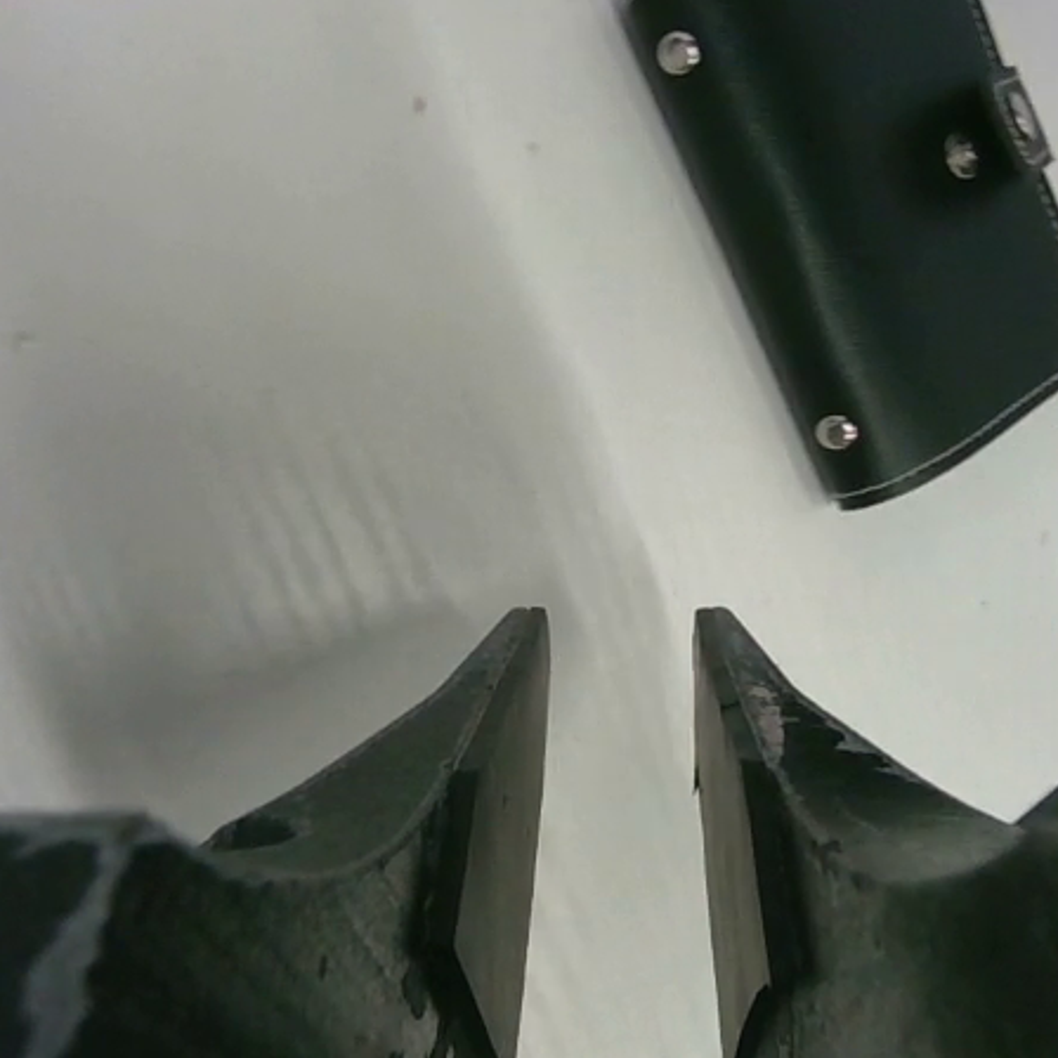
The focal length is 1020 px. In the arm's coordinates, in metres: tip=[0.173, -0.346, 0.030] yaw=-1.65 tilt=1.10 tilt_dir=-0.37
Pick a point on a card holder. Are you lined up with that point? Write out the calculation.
Card holder: at (841, 100)
Where the gripper would land if it went straight down: (549, 633)
Error right in the image ≈ 0.049 m
Error up in the image ≈ 0.098 m
Image right, in the arm's axes = (cos(yaw), sin(yaw)) = (cos(-1.65), sin(-1.65)) = (-0.079, -0.997)
Image up, in the arm's axes = (-sin(yaw), cos(yaw)) = (0.997, -0.079)
Move = error right * image right + error up * image up = 0.049 * (-0.079, -0.997) + 0.098 * (0.997, -0.079) = (0.094, -0.057) m
Target = tip + move = (0.173, -0.346) + (0.094, -0.057) = (0.267, -0.403) m
Distance to move = sqrt(0.094^2 + (-0.057)^2) = 0.110 m
Lined up (within 0.02 m)? 0.110 >= 0.02, so no
